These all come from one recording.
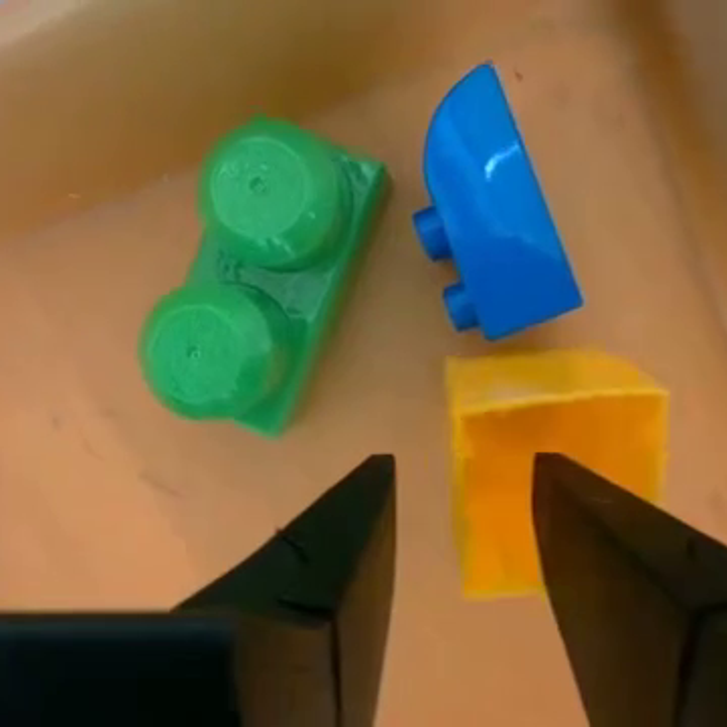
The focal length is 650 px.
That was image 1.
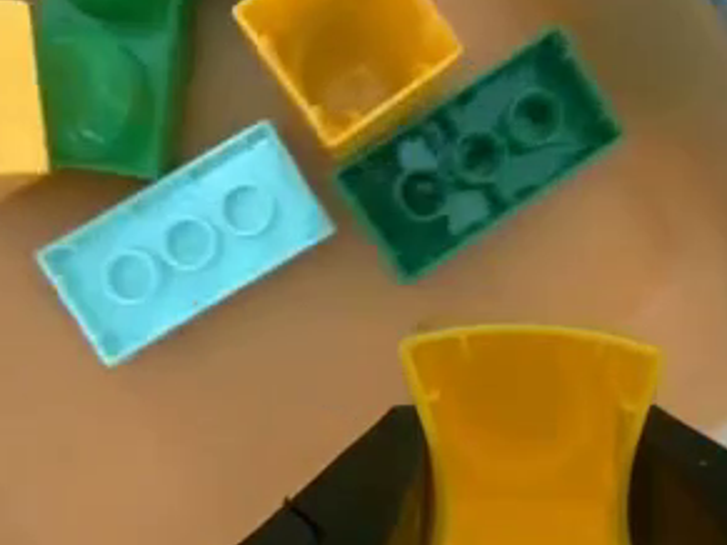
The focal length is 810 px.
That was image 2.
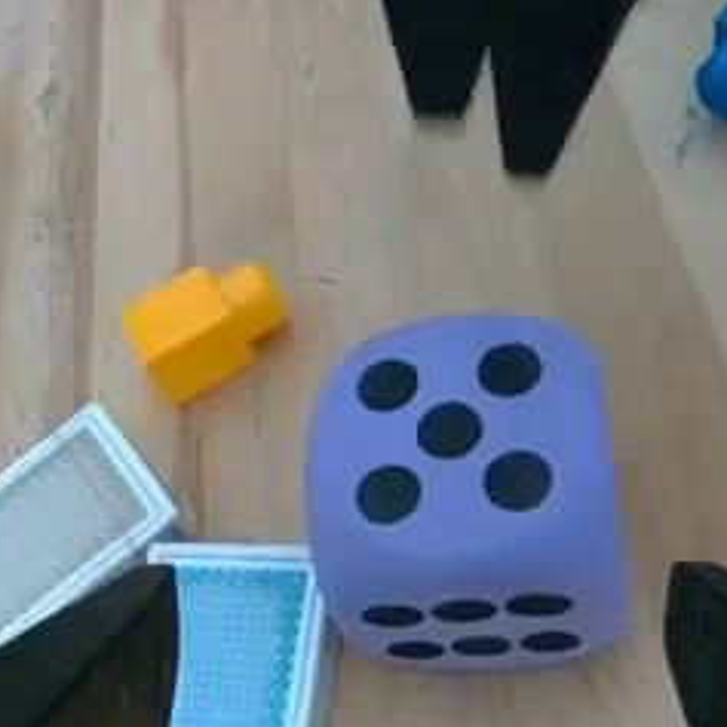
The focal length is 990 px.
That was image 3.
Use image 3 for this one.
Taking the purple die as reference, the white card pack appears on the left side in the photo.
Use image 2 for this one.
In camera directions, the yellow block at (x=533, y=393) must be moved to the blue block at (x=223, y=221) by 2.4 inches left, 1.2 inches up and 3.9 inches forward.
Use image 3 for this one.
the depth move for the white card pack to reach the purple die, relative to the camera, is closer
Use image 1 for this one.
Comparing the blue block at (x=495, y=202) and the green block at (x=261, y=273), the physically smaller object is the blue block.
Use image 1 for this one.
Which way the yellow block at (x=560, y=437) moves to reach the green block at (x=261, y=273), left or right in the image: left.
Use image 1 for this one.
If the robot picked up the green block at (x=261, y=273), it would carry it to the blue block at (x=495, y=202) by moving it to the right in the frame.
